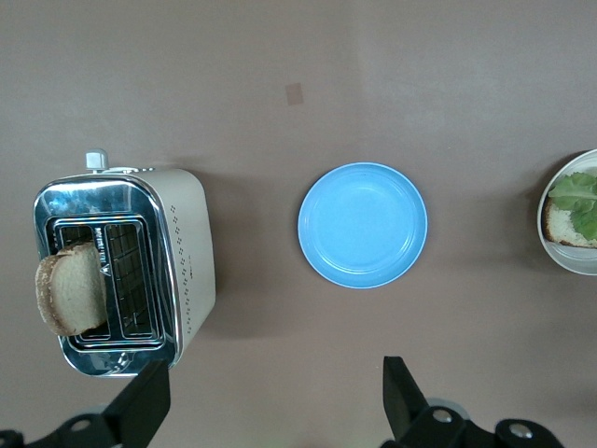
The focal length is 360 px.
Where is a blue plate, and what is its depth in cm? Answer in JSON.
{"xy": [364, 215], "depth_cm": 56.9}
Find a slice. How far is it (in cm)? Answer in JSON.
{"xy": [69, 279], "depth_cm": 39.3}
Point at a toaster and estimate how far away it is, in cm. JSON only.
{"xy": [144, 217], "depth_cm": 39.9}
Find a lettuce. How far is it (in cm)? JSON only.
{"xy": [573, 193], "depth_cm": 53.6}
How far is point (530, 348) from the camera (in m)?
0.62
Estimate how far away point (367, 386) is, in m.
0.64
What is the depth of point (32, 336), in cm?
63.5
